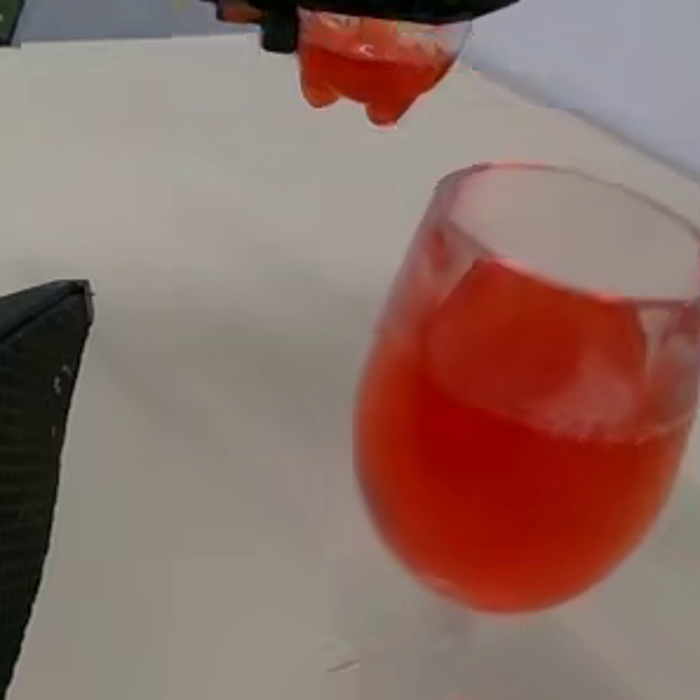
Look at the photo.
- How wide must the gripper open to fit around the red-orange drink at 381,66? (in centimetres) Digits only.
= 4.9
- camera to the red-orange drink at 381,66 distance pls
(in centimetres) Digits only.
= 31.5
